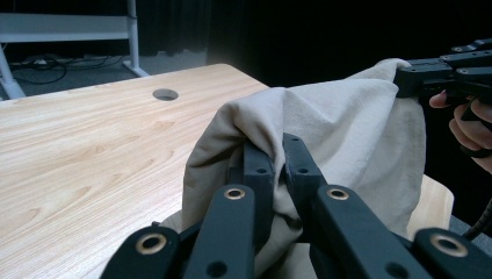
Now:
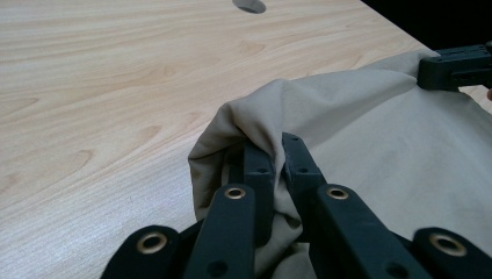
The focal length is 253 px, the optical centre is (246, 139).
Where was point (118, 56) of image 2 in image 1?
[61, 144]
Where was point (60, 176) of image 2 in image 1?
[15, 227]
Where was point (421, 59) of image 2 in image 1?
moved
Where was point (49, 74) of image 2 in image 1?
[7, 164]
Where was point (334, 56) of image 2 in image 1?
hidden
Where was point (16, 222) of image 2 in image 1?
out of view
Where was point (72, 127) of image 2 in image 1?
[24, 195]
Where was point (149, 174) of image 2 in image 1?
[80, 218]
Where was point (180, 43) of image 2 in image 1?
[109, 129]
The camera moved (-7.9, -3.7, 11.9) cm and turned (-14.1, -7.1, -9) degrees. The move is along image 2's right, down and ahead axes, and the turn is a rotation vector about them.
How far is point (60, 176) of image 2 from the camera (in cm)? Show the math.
Match in image 1: (15, 227)
Lens distortion: small
Corrected for the turn = (15, 227) rotated by (14.1, 7.1, 9) degrees = (68, 127)
Disparity in y = 127 - 176 = -49 px
Pixels from centre = 127 - 139 = -12 px
Depth = (focal length * move down - pixels from centre * move ahead) / disparity = (253 * (-3.7) - (-12) * 11.9) / (-49) = (-936.1 - (-142.8)) / (-49) = -793.3 / (-49) = 16.2 cm
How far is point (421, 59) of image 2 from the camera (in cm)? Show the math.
Match in image 1: it moved, so can't triangulate
Depth: about 19.3 cm
